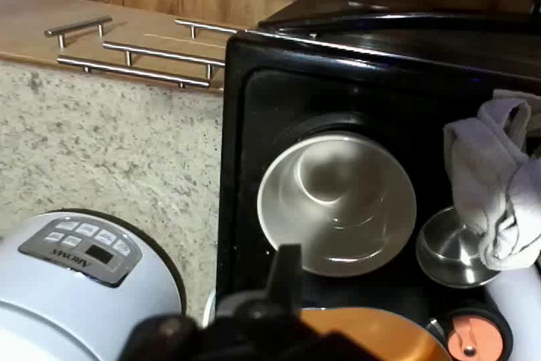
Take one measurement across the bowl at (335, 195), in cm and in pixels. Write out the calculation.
Actual size ≈ 15.6 cm
Edges: (275, 159), (401, 249)
Size in the image = √((401 - 275)² + (249 - 159)²) = 155 px
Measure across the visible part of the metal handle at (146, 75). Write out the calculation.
Actual size ≈ 17.2 cm
Edges: (57, 61), (209, 86)
Size in the image = √((209 - 57)² + (86 - 61)²) = 154 px
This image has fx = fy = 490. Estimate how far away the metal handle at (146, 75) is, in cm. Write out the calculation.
Depth = focal length × actual size / size in the image = 490 × 17.2 / 154 = 54.7 cm
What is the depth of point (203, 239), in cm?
65.3
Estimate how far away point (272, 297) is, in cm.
12.5
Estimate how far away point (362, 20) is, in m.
0.528
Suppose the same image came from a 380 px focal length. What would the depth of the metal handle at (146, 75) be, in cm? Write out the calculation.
Depth = focal length × actual size / size in the image = 380 × 17.2 / 154 = 42.4 cm
